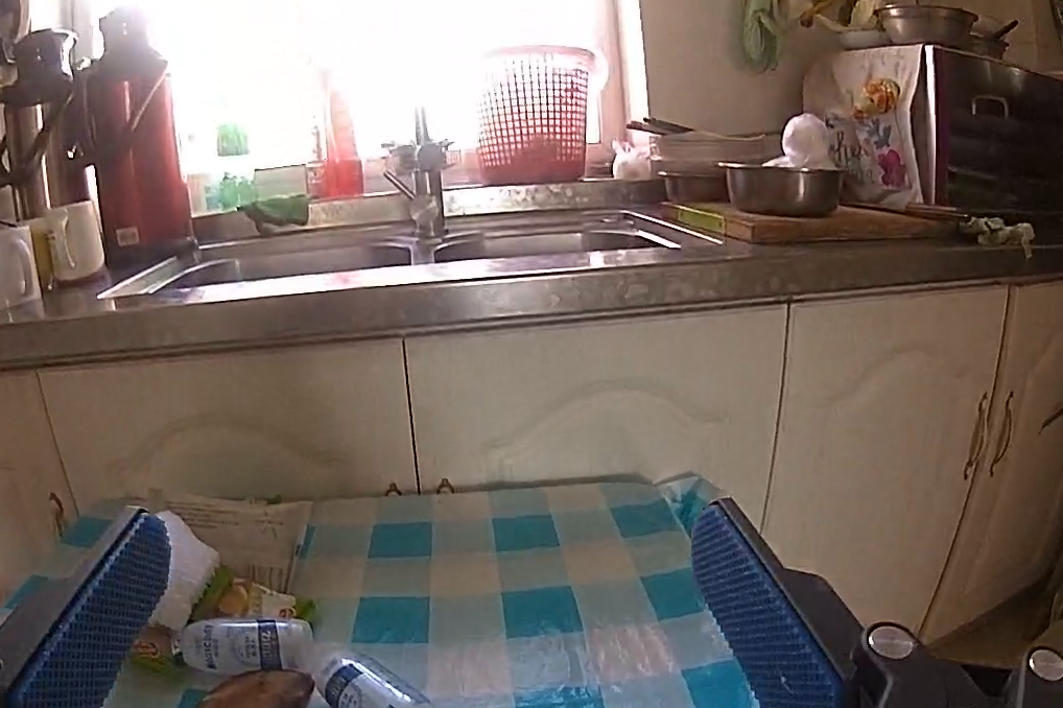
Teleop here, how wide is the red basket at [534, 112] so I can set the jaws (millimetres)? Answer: 177 millimetres
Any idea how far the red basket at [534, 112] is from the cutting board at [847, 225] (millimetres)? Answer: 525 millimetres
